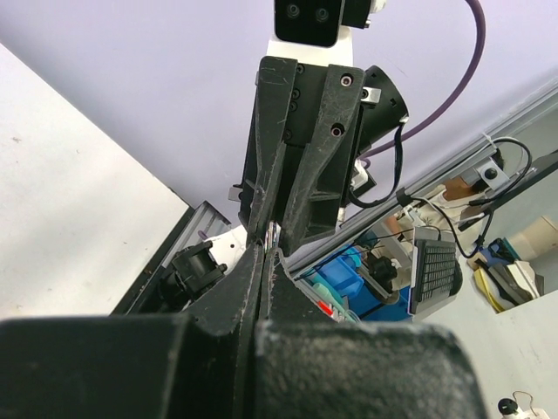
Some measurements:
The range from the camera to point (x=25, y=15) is 28.1 inches.
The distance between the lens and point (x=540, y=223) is 104.6 inches.
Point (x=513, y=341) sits 84.0 inches from the camera.
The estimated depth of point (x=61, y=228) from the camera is 22.6 inches.
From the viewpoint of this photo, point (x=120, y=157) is 30.2 inches away.
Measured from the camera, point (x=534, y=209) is 106.1 inches away.
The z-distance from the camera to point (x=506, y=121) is 25.7 inches.
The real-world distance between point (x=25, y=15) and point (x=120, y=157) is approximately 13.6 inches.
